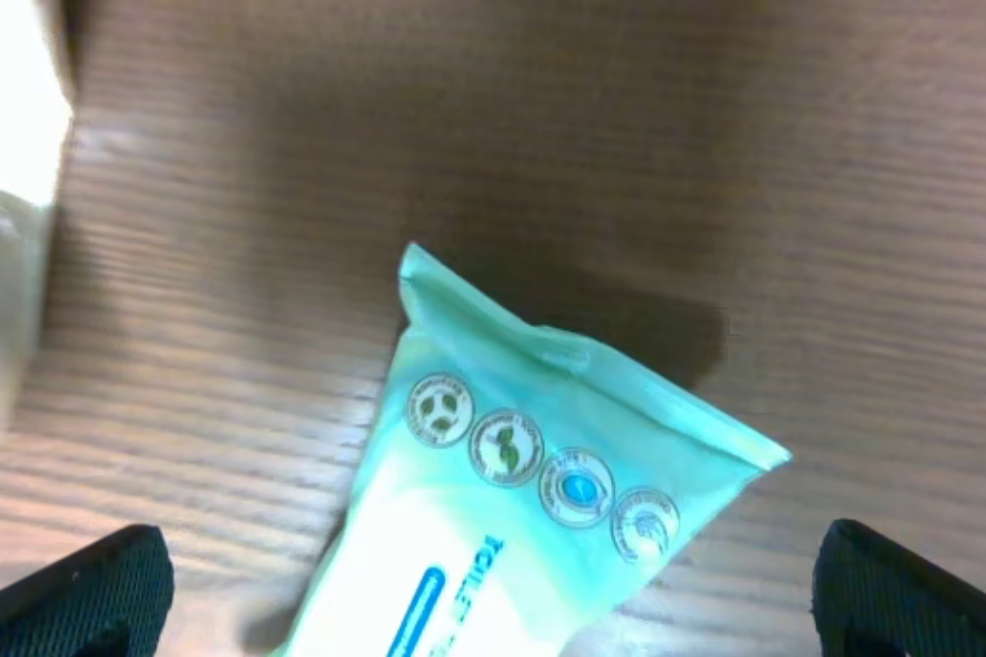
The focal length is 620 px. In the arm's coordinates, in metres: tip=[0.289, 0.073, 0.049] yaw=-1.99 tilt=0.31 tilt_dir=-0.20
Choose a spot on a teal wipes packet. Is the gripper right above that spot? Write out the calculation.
Teal wipes packet: at (514, 516)
Spot straight below the gripper: (464, 500)
Gap right in the image ~ 0.010 m
Gap up in the image ~ -0.002 m
Image right, in the arm's axes = (cos(yaw), sin(yaw)) = (cos(-1.99), sin(-1.99)) = (-0.407, -0.913)
Image up, in the arm's axes = (-sin(yaw), cos(yaw)) = (0.913, -0.407)
Move = gap right * image right + gap up * image up = 0.010 * (-0.407, -0.913) + (-0.002) * (0.913, -0.407) = (-0.006, -0.008) m
Target = tip + move = (0.289, 0.073) + (-0.006, -0.008) = (0.283, 0.065) m
Distance to move = sqrt((-0.006)**2 + (-0.008)**2) = 0.010 m
Lined up (within 0.02 m)? 0.010 < 0.02, so yes
